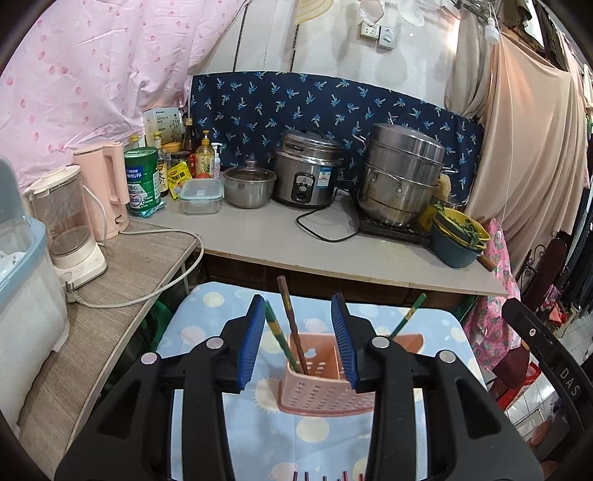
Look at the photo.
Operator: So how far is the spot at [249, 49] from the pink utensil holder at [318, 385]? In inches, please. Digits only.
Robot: 50.1
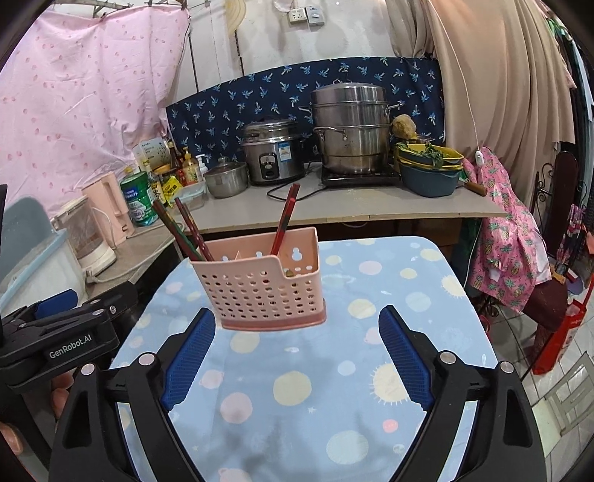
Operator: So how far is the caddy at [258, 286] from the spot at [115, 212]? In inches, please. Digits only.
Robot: 25.5
